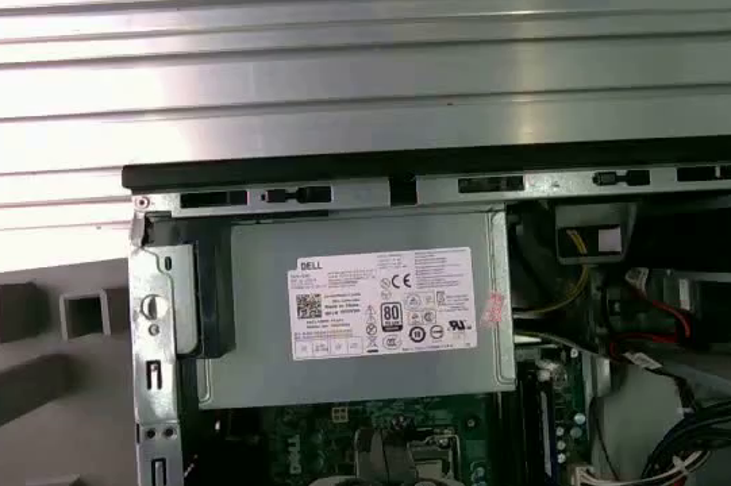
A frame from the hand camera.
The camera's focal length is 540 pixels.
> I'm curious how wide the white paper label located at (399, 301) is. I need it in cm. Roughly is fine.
Around 4cm.
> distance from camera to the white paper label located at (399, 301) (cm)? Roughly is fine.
Around 22cm.
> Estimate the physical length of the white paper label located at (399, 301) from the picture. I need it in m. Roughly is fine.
Around 0.08m.
